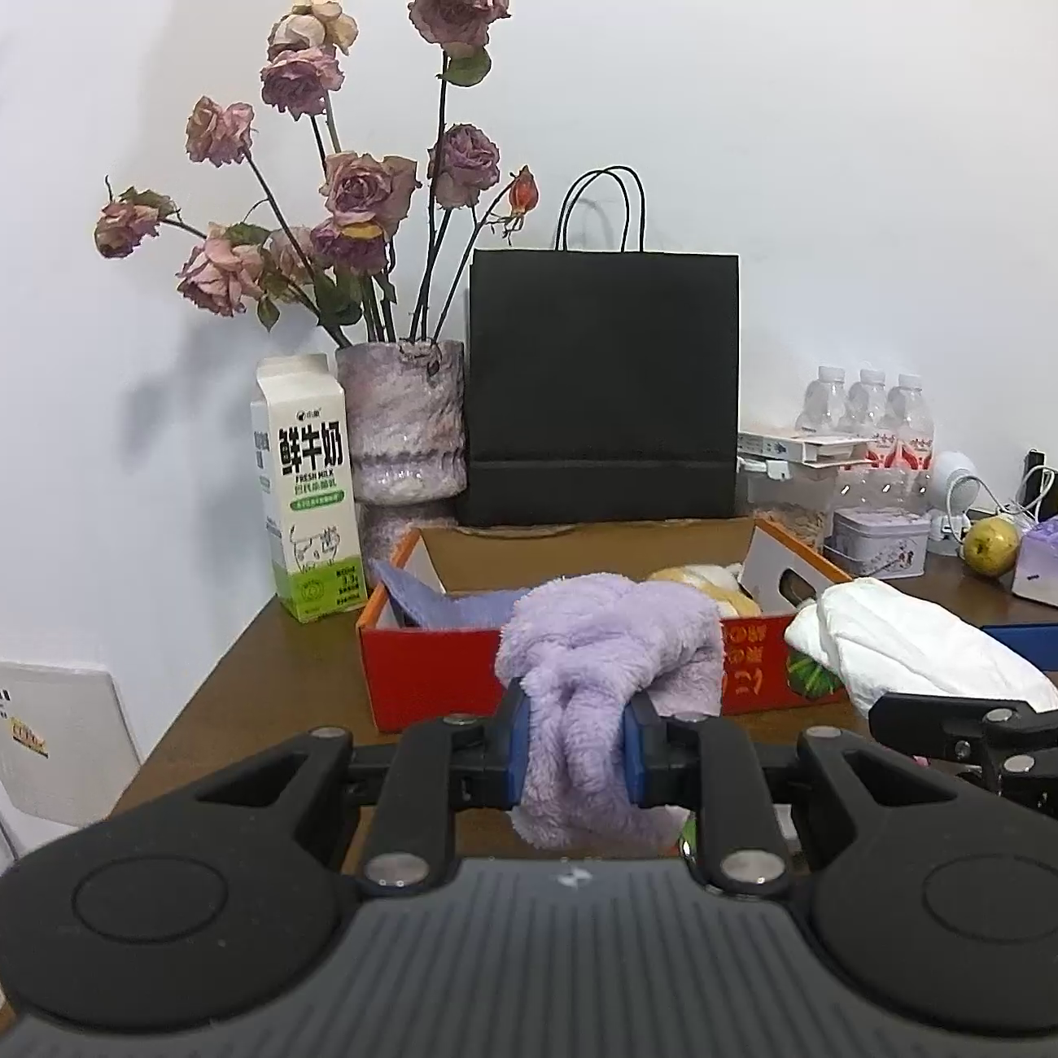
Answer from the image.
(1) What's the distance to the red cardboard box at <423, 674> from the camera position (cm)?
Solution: Maybe 33.3 centimetres.
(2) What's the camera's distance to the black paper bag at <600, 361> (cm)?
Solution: Maybe 53.5 centimetres.
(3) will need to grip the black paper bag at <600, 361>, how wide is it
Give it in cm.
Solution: About 24.9 centimetres.
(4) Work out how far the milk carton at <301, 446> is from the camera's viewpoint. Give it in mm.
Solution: Estimated at 469 millimetres.
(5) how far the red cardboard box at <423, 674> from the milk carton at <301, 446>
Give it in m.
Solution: They're about 0.252 metres apart.
